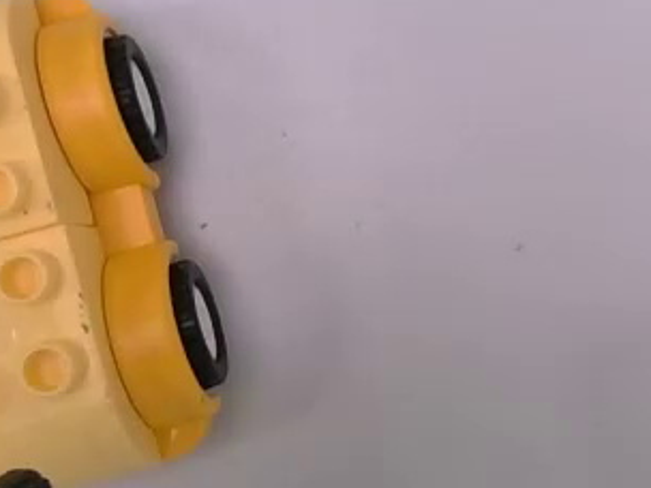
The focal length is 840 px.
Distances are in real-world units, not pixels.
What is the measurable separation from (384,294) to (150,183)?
5.4 cm

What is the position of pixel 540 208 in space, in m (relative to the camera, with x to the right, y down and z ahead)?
(0.049, -0.008, 0.185)

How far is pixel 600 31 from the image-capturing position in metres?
0.185

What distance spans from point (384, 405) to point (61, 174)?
82mm

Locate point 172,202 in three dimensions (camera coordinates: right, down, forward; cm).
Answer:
(-3.3, -0.9, 19.1)

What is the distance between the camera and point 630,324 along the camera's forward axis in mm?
184

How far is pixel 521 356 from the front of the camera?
0.607 feet

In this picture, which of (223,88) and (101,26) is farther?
(223,88)

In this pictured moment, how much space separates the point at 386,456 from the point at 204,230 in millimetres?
64

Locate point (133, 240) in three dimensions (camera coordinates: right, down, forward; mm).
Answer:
(-36, -1, 170)

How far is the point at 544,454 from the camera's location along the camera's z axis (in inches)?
7.26

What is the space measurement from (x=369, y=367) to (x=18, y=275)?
7.4 cm

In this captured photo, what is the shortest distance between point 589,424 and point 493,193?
0.056 metres

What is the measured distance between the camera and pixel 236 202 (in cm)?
19.0

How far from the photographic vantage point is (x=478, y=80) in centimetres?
18.7

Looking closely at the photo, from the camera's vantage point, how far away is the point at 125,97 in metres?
0.166

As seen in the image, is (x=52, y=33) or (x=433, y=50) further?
(x=433, y=50)

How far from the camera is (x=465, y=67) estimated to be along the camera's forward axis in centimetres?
18.7

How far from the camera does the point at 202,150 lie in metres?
0.190

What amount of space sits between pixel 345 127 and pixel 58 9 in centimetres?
6.2
